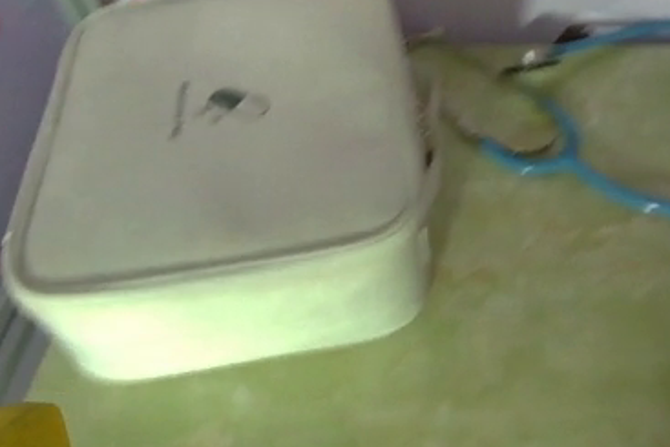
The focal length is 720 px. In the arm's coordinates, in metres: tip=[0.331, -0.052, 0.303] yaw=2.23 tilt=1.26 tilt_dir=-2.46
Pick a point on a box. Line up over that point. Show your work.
Box: pixel (225, 165)
Where the gripper would land: below the image
Gap right in the image: about -0.125 m
Gap up in the image: about 0.230 m
Image right, in the arm's axes = (cos(yaw), sin(yaw)) = (cos(2.23), sin(2.23)) = (-0.612, 0.790)
Image up, in the arm's axes = (-sin(yaw), cos(yaw)) = (-0.790, -0.612)
Move = gap right * image right + gap up * image up = -0.125 * (-0.612, 0.790) + 0.230 * (-0.790, -0.612) = (-0.105, -0.240) m
Target = tip + move = (0.331, -0.052) + (-0.105, -0.240) = (0.226, -0.292) m
Length of the move = sqrt((-0.105)^2 + (-0.240)^2) = 0.262 m
Lined up to begin with (within 0.02 m)? 0.262 >= 0.02, so no
